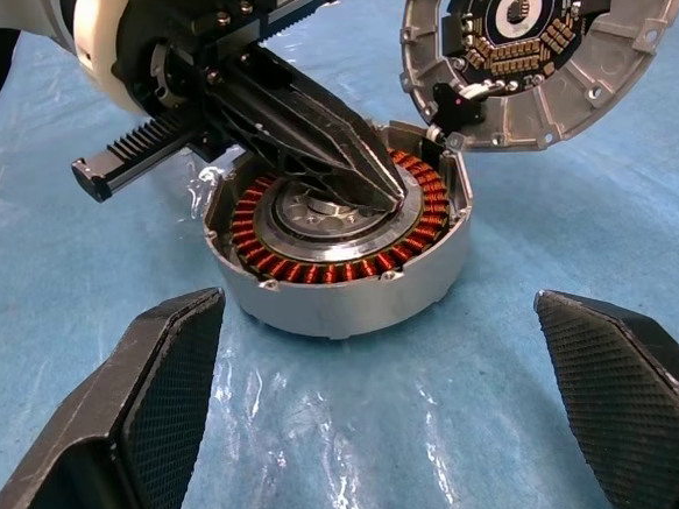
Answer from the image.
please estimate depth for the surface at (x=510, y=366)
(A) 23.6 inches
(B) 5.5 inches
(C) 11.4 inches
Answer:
B
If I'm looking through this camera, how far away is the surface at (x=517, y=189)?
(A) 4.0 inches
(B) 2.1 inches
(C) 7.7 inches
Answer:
C
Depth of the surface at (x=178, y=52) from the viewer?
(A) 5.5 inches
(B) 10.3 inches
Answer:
A
